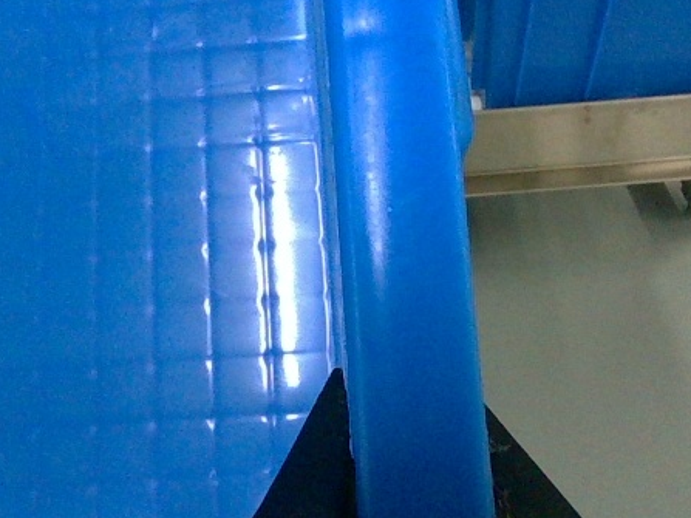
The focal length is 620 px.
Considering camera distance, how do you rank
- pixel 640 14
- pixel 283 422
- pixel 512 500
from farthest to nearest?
pixel 640 14 → pixel 283 422 → pixel 512 500

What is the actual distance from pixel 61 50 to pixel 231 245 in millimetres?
112

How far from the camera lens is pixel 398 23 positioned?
3.15 inches

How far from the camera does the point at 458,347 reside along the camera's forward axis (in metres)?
0.071

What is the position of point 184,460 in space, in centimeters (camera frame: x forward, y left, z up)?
(21.8, 5.6, -7.0)

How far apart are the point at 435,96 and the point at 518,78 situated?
528mm

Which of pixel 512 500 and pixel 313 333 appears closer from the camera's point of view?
pixel 512 500

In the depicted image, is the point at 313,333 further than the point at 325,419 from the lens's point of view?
Yes

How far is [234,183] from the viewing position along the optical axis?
0.240m

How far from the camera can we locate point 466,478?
69mm

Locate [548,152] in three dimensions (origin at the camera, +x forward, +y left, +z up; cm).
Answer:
(62.0, -20.4, 10.8)

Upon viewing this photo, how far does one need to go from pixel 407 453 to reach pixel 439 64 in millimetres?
48

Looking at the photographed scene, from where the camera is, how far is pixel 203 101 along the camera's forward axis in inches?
9.77

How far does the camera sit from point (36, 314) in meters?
0.230

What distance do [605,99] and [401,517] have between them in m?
0.599

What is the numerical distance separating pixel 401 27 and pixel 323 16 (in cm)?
1.1

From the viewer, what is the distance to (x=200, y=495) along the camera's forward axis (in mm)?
214

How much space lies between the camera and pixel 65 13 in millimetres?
256

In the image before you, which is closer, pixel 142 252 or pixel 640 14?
pixel 142 252

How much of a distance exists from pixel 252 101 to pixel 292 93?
0.054 ft

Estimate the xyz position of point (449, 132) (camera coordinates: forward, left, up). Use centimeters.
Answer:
(7.7, -1.3, 1.6)

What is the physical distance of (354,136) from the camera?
0.255 ft

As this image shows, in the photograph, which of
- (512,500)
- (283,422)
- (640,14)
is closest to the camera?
(512,500)
